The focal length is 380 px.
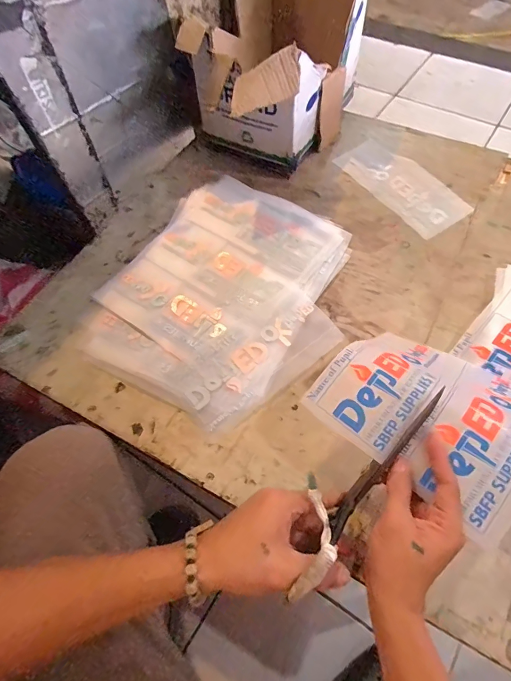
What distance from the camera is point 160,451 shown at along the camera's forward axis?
17.73 inches

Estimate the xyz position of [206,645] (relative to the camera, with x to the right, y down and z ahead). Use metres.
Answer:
(-0.085, 0.537, 0.664)

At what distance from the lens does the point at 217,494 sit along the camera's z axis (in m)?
0.424

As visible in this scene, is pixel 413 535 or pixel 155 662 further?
pixel 155 662

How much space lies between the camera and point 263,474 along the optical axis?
1.432 ft

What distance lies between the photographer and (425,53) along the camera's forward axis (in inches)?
60.61

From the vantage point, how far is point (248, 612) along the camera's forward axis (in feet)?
2.206

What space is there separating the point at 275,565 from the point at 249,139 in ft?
2.109

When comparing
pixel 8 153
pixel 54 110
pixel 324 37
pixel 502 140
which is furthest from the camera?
pixel 502 140

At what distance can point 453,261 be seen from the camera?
59.6 cm

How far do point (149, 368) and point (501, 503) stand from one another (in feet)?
1.352

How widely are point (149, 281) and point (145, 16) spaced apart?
42.8 centimetres

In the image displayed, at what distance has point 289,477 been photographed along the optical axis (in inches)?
17.24

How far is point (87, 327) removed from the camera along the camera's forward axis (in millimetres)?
530

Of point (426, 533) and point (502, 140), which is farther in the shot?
point (502, 140)

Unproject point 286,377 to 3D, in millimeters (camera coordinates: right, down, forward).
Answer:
(41, 49, 496)

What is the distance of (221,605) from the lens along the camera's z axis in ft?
2.228

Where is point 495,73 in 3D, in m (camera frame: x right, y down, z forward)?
(0.970, -1.077, 1.488)

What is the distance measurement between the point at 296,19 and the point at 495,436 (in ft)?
2.653

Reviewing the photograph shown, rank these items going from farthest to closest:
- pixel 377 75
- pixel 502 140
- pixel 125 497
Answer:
pixel 377 75 → pixel 502 140 → pixel 125 497

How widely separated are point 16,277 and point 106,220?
0.272 meters

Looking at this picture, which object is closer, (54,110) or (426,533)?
(426,533)

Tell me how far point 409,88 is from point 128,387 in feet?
5.307
